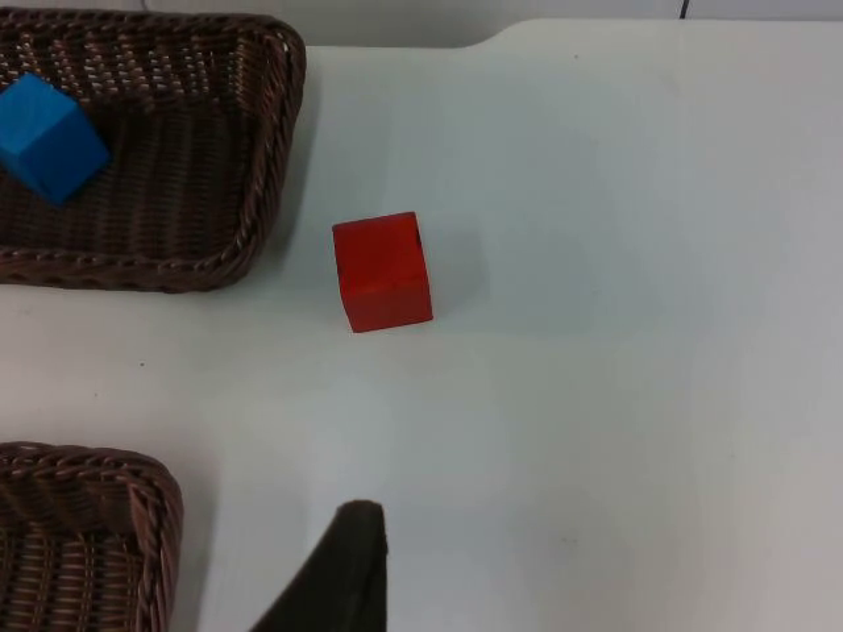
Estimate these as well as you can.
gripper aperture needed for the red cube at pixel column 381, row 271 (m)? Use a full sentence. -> A gripper closing on the red cube at pixel column 381, row 271 needs an opening of about 0.049 meters.
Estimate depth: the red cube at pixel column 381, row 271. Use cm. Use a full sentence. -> Seen from the camera, the red cube at pixel column 381, row 271 lies at a depth of 44.6 centimeters.
